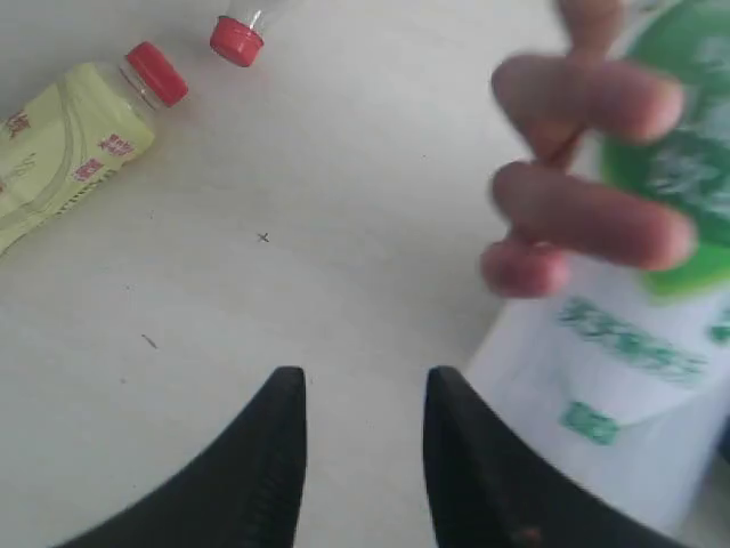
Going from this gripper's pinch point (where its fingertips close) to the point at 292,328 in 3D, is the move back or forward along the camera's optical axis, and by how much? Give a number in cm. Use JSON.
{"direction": "forward", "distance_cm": 26.8}

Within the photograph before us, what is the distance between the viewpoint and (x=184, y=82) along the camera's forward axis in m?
0.373

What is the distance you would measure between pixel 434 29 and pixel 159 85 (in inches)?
7.49

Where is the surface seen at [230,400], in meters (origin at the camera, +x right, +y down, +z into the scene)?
(-0.090, 0.102, 0.387)

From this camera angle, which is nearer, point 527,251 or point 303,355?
point 527,251

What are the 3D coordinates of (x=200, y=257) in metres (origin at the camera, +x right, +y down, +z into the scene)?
(-0.114, 0.004, 0.396)

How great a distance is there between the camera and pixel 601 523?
0.215 ft

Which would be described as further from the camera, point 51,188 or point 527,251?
point 51,188

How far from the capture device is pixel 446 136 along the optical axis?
39.2 cm

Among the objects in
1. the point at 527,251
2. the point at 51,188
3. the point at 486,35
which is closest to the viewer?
the point at 527,251

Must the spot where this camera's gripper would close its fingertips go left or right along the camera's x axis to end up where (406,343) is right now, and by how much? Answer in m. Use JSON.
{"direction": "right", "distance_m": 0.028}

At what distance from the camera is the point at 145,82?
0.361 metres

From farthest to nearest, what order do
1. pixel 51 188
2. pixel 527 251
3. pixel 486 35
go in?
pixel 486 35 > pixel 51 188 > pixel 527 251

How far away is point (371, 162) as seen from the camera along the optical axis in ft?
1.292

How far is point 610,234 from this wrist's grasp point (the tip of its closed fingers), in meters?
0.064

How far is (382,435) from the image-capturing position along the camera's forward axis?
1.241 ft

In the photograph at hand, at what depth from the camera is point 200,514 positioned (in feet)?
0.219

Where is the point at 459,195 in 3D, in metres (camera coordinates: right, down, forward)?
(0.066, -0.039, 0.388)

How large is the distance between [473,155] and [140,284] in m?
0.250

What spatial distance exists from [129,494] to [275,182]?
0.235 meters

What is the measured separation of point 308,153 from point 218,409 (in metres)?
0.187

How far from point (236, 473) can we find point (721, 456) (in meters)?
0.394

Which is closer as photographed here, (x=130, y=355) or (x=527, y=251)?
(x=527, y=251)

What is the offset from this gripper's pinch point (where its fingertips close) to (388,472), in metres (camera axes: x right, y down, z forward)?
(0.015, 0.113, 0.256)

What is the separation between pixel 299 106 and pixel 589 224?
12.04 inches

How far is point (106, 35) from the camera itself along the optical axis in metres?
0.413

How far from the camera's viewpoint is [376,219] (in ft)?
1.281
